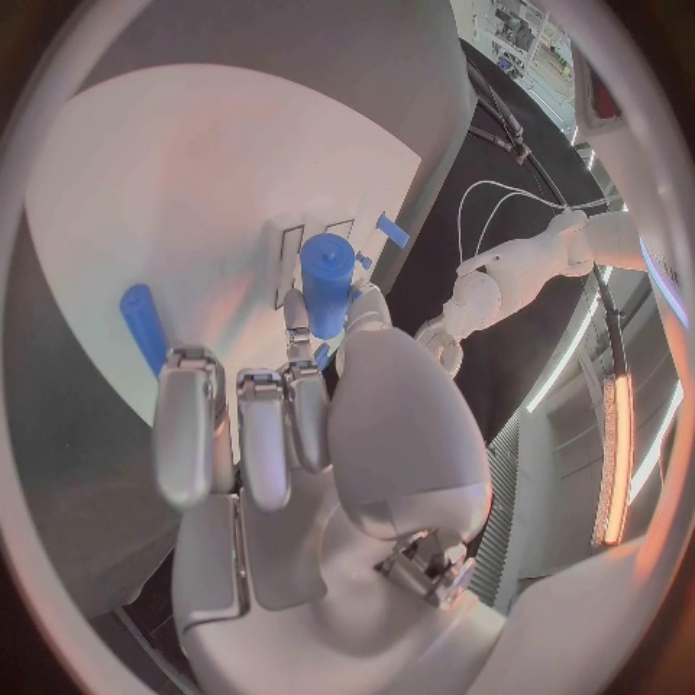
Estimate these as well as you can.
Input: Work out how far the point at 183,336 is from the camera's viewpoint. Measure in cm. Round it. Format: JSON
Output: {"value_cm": 9}
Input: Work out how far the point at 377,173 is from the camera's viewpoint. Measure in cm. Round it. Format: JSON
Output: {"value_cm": 17}
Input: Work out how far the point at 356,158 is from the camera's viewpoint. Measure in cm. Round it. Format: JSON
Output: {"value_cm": 13}
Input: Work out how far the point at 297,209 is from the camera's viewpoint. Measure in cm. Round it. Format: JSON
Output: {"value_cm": 12}
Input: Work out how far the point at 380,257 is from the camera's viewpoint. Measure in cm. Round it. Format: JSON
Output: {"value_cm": 38}
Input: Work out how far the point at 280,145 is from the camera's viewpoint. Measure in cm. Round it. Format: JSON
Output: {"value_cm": 8}
